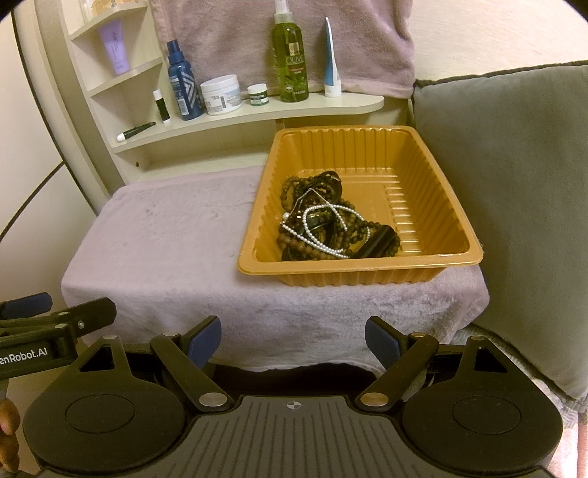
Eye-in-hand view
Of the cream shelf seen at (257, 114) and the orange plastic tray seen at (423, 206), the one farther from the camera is the cream shelf.
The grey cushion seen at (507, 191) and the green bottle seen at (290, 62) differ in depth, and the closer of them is the grey cushion.
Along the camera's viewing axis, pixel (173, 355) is 7 cm out.
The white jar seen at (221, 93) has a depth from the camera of 36 cm.
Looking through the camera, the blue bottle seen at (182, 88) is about 36 cm away.
